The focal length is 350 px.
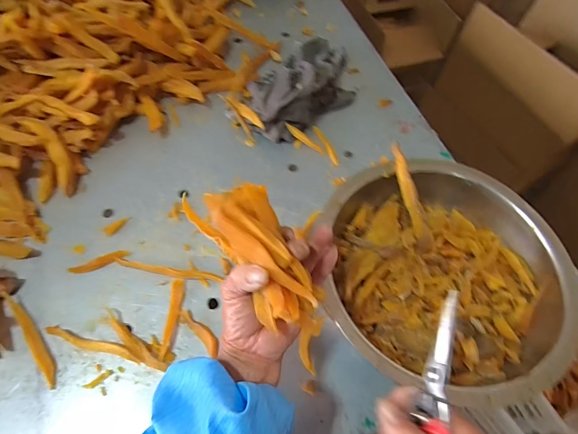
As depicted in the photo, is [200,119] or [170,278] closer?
[170,278]

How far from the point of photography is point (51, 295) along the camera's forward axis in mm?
437

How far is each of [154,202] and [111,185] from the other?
0.075 metres

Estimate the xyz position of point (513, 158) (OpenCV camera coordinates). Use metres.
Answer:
(0.665, -0.172, 1.046)

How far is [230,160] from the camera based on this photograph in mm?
552

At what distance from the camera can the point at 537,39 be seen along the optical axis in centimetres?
111.4

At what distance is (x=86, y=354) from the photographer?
1.343ft

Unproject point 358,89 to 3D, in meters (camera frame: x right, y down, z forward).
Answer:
(0.125, -0.231, 0.640)

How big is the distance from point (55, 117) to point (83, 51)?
11.4 centimetres

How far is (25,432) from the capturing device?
1.192 ft

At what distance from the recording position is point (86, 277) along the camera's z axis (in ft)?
1.471

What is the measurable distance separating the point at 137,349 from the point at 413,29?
163.2 cm

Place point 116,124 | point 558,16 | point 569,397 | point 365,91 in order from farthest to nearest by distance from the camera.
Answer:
point 558,16, point 569,397, point 365,91, point 116,124

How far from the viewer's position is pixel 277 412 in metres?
0.274

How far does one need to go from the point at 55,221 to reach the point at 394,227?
1.503 ft

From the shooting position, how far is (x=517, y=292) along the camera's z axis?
430 mm

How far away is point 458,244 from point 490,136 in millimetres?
795

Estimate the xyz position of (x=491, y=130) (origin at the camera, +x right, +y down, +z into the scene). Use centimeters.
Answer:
(60.8, -26.0, 106.0)

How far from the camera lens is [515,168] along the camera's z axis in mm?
1057

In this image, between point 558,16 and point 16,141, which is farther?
point 558,16

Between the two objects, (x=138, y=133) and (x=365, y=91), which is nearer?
(x=138, y=133)

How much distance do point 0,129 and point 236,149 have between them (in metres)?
0.329

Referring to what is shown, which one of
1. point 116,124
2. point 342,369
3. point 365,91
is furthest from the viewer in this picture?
point 365,91
